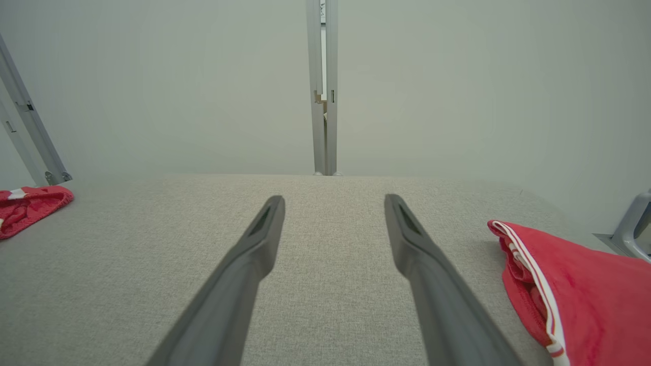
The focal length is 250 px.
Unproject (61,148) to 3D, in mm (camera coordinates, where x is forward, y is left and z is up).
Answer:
(884, 971, 125)

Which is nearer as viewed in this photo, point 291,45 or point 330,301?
point 330,301

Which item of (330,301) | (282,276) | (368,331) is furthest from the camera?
(282,276)

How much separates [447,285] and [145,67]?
95.6cm

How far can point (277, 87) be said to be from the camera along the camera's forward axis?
0.73 meters

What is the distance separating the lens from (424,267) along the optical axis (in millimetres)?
74

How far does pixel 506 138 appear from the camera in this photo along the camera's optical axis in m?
0.73

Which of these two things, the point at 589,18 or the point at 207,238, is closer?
the point at 207,238

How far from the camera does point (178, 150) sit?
33.52 inches

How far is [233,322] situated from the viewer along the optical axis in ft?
0.20

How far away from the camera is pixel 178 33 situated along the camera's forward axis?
2.254 feet

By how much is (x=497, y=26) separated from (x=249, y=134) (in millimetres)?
735

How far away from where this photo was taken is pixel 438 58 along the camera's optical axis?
0.66m

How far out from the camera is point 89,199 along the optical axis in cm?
45.5

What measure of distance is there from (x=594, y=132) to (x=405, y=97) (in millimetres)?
554

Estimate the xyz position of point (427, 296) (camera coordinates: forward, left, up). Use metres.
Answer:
(0.067, -0.027, -0.031)

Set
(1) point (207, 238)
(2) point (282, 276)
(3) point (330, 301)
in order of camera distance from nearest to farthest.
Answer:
(3) point (330, 301)
(2) point (282, 276)
(1) point (207, 238)

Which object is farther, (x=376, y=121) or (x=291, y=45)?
(x=376, y=121)

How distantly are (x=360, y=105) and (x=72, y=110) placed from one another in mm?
962

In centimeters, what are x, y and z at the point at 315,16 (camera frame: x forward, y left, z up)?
(64.5, 2.6, 43.1)

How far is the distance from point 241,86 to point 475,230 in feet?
2.28

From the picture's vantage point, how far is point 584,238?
34.5 centimetres

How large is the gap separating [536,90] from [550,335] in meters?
0.72
